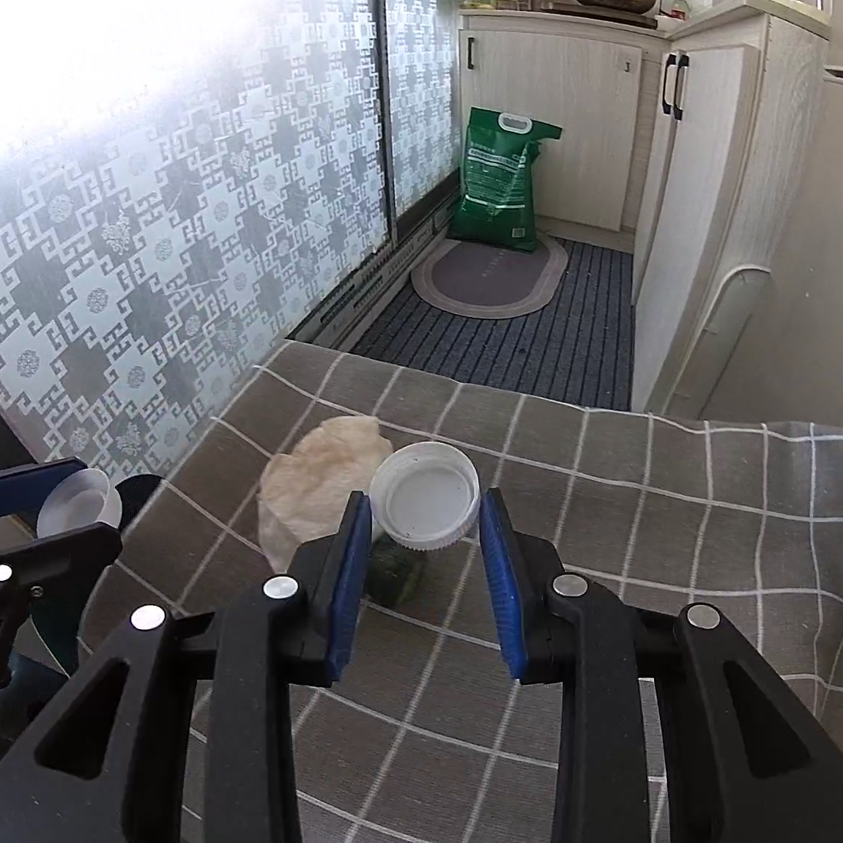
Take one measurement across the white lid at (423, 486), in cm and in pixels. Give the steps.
Real span ≈ 3.1 cm
Edge pixels: (416, 443), (434, 548)
Span in the image = sqrt((434 - 416)^2 + (548 - 443)^2) = 107 px
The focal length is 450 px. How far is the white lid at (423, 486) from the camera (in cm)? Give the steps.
Distance from the camera = focal length * real span / span in the image = 450 * 3.1 / 107 = 13.0 cm
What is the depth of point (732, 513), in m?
0.159
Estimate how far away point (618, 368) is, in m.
0.904
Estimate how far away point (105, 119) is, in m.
0.321
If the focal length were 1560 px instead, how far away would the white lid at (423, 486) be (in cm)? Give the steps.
Distance from the camera = focal length * real span / span in the image = 1560 * 3.1 / 107 = 45.2 cm
